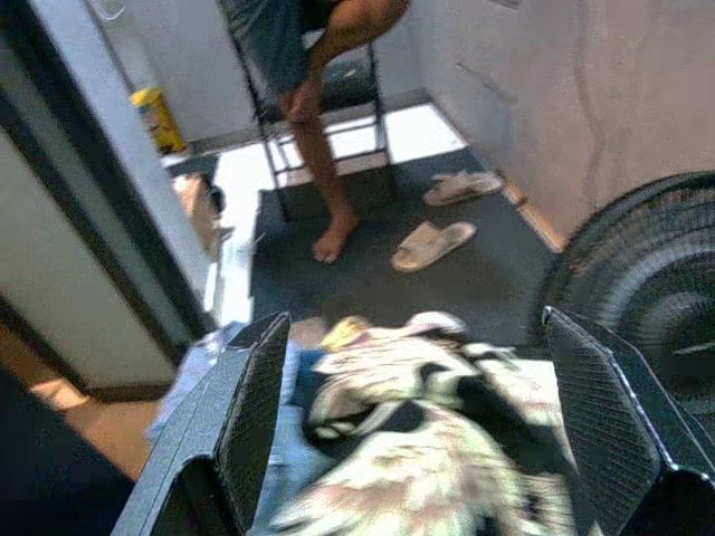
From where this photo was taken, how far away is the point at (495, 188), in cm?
~140.7 cm
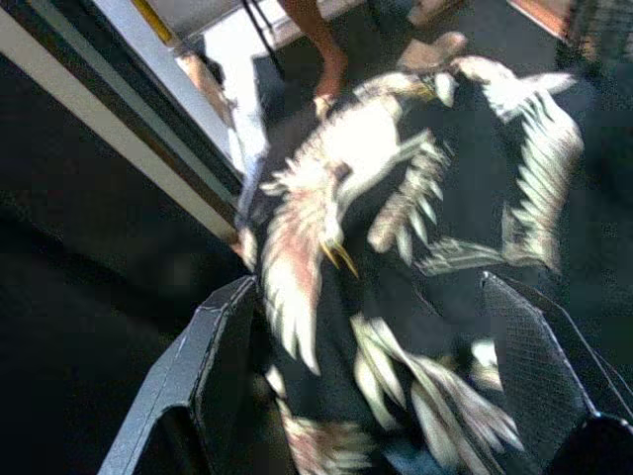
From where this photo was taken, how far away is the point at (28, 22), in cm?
~62.2 cm
